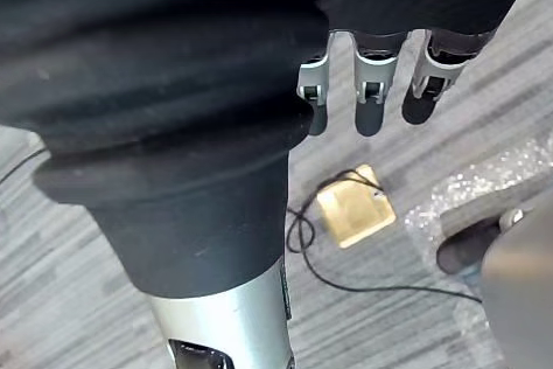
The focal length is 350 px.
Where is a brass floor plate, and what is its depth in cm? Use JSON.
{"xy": [355, 210], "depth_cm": 62.6}
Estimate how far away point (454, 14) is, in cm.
6.0
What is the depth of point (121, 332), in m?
0.76
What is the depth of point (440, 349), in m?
0.58
